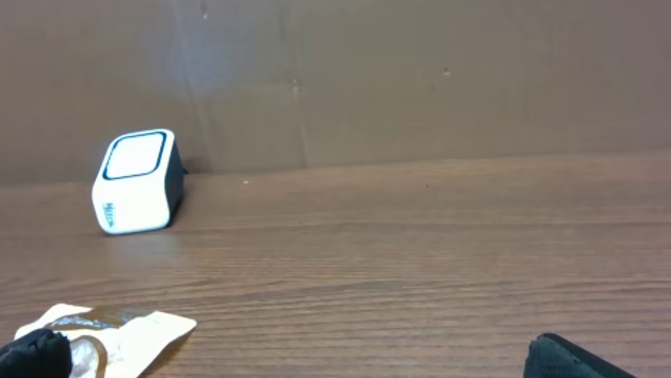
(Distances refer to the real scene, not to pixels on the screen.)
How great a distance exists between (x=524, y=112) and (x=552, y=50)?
2.99 inches

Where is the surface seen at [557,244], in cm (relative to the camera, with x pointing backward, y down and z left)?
(-42.7, 4.9, -19.7)

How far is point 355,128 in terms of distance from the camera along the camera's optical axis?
621 mm

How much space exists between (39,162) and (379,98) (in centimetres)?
58.2

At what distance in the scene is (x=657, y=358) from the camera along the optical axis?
1.007 ft

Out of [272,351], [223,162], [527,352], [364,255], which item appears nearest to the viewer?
[527,352]

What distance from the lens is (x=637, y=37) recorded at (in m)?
0.520

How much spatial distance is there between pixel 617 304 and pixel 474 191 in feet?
0.672

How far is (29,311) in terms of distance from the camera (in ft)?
1.406

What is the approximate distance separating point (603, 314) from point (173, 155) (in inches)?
18.92

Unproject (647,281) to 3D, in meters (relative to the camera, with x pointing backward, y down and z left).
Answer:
(-0.371, 0.071, -0.239)

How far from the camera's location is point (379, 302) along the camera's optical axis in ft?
1.263

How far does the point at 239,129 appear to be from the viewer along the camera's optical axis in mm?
651

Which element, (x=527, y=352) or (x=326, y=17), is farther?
(x=326, y=17)

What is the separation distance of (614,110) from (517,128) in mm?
106

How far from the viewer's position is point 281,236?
0.498 metres

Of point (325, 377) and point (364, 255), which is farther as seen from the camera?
point (364, 255)

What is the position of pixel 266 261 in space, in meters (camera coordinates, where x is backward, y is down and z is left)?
(-0.458, 0.071, 0.069)

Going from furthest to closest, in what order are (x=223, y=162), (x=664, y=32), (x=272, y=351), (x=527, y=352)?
1. (x=223, y=162)
2. (x=664, y=32)
3. (x=272, y=351)
4. (x=527, y=352)

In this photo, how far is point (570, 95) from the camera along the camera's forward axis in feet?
1.834

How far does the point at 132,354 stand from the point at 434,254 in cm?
27.4

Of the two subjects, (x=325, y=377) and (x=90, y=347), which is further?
(x=90, y=347)

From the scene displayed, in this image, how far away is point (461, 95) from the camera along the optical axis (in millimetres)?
579
